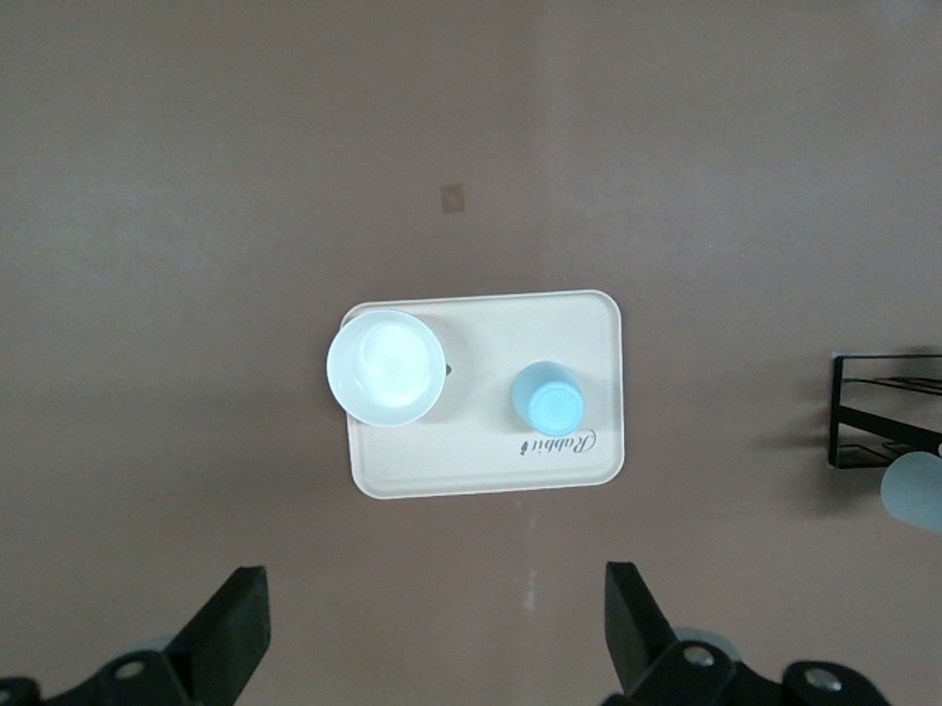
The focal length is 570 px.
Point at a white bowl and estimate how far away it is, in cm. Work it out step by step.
Position in the image: (383, 368)
Edge pixels: (327, 369), (445, 369)
Size in pixels = 445 − 327 = 118 px
Actual size ≈ 11.9 cm
Depth = focal length × actual size / size in pixels = 570 × 11.9 / 118 = 57.5 cm
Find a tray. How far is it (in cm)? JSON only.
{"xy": [484, 466], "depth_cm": 64.8}
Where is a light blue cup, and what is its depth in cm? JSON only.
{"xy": [546, 402], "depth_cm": 55.0}
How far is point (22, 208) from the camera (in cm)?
60.1
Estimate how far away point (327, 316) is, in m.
0.624
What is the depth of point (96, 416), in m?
0.630
